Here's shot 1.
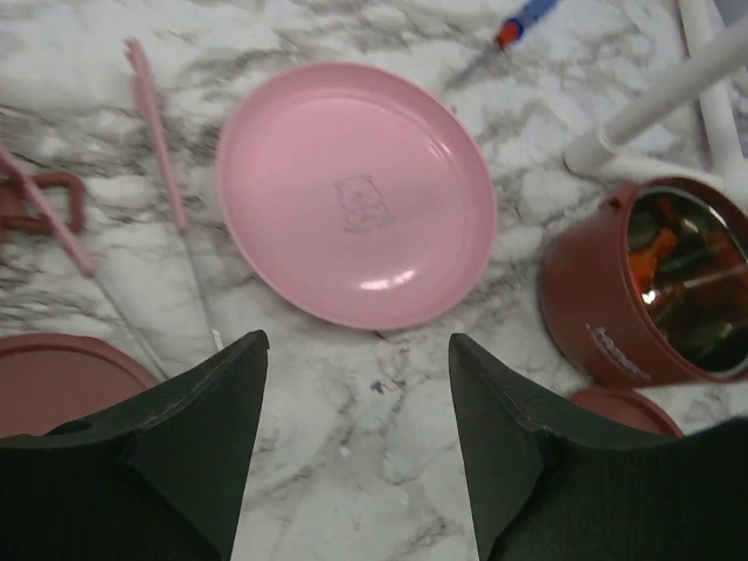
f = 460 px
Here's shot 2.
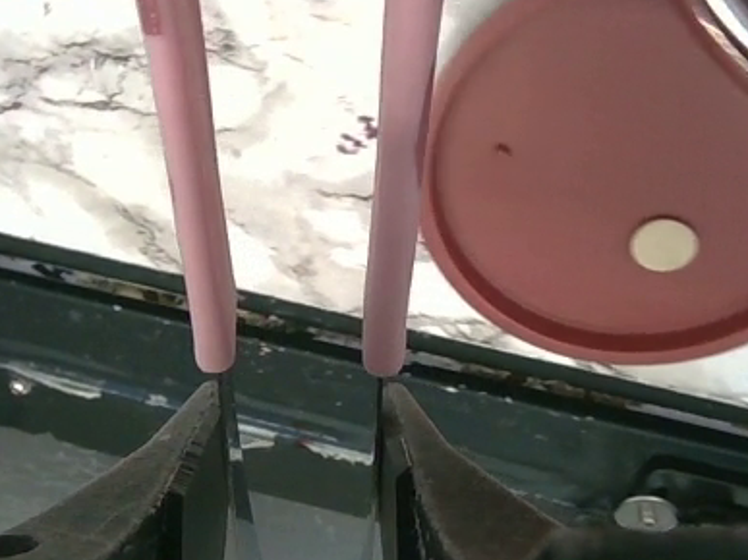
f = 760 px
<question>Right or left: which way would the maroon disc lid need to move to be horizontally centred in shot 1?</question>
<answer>left</answer>
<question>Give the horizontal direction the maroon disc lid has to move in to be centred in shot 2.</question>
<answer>left</answer>
